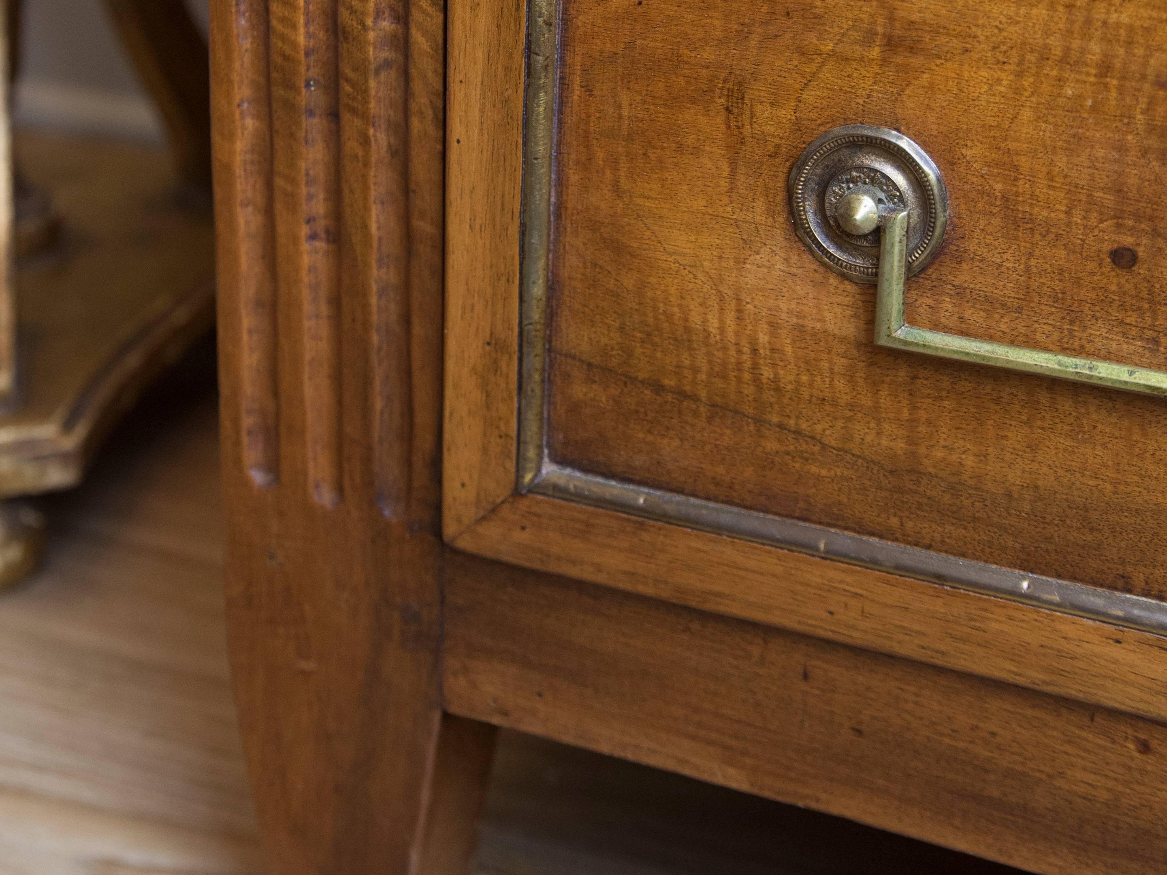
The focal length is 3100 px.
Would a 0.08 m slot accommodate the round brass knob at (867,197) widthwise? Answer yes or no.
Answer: yes
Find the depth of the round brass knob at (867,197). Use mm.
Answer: Around 735 mm.
